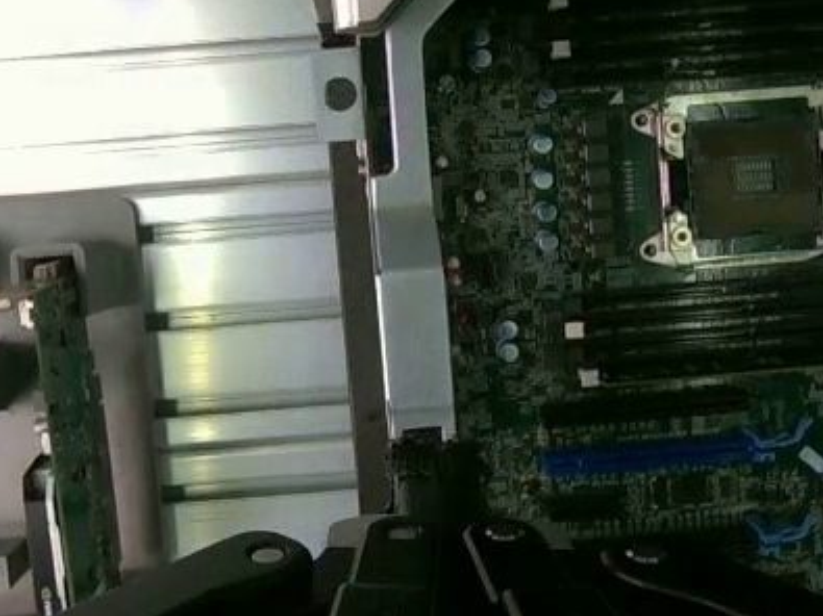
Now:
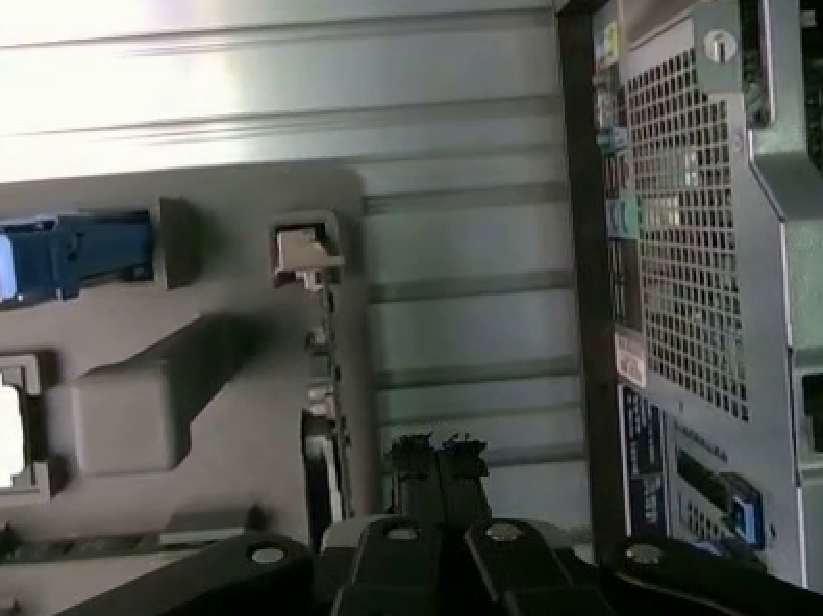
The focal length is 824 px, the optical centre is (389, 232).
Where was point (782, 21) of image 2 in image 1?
[405, 68]
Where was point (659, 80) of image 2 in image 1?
hidden
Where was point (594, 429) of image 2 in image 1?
[363, 459]
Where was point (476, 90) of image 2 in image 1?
[250, 119]
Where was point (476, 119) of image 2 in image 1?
[250, 148]
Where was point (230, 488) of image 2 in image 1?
[8, 515]
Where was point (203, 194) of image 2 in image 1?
out of view
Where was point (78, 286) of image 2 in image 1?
out of view
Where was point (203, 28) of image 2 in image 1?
out of view
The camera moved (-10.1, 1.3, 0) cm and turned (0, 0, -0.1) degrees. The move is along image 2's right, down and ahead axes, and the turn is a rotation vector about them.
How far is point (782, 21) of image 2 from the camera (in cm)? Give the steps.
Same point in image 1: (405, 68)
Lens distortion: small
Corrected for the turn = (405, 68) rotated by (0, 0, 0.1) degrees = (405, 68)
Disparity in x = 405 - 782 = -377 px
Pixels from centre = 405 - 389 = 16 px
Depth = (focal length * move right - pixels from centre * move ahead) / disparity = (824 * (-10.1) - 16 * 0) / (-377) = (-8322.4 - 0) / (-377) = -8322.4 / (-377) = 22.1 cm
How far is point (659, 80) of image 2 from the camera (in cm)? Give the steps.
Same point in image 1: hidden, so can't triangulate
Depth ≈ 27.8 cm
